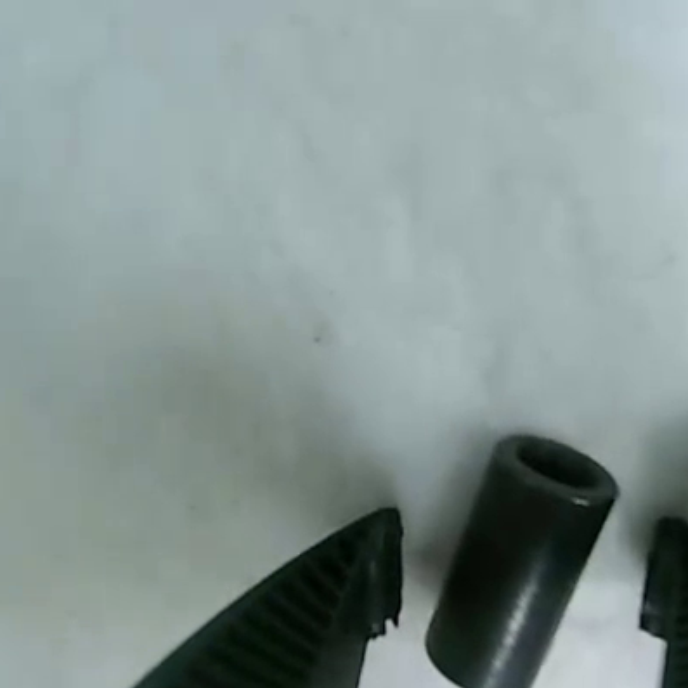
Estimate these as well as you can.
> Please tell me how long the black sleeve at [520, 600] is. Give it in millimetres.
About 40 mm.
